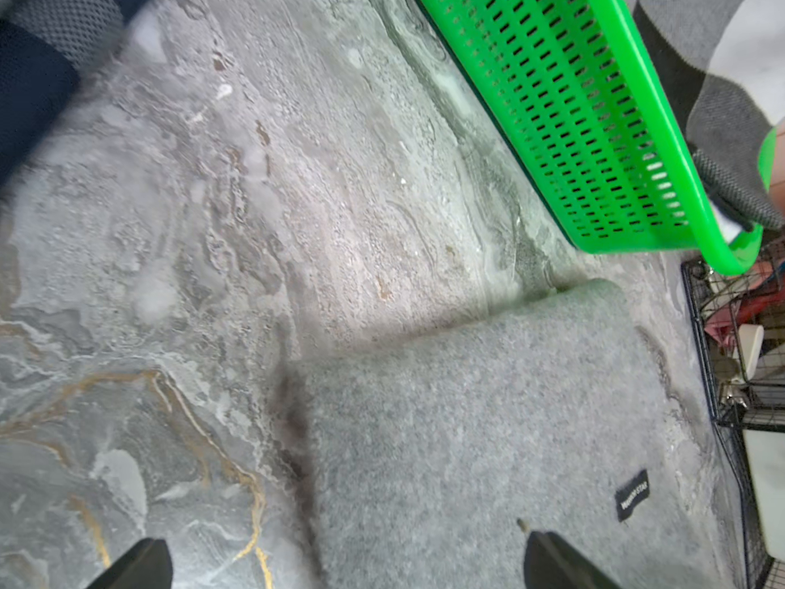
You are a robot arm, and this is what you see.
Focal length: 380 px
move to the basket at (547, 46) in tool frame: right by 11 cm, then up by 12 cm, then forward by 20 cm
